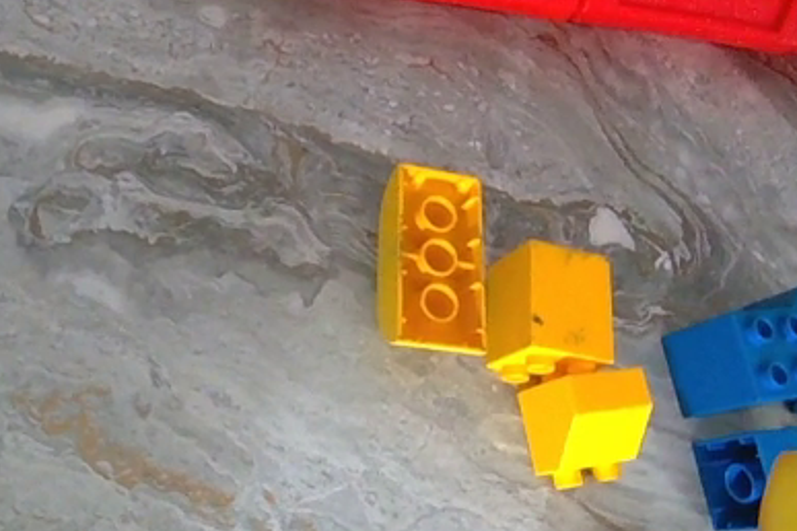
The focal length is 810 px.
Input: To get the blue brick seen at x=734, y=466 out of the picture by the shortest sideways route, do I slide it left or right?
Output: right
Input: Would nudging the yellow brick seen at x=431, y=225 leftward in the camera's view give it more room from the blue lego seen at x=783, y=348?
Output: yes
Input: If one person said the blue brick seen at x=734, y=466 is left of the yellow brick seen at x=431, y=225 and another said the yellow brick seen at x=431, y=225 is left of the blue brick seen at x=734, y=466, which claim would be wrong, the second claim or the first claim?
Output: the first claim
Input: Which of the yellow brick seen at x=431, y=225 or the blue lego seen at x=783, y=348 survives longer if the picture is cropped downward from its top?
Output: the blue lego
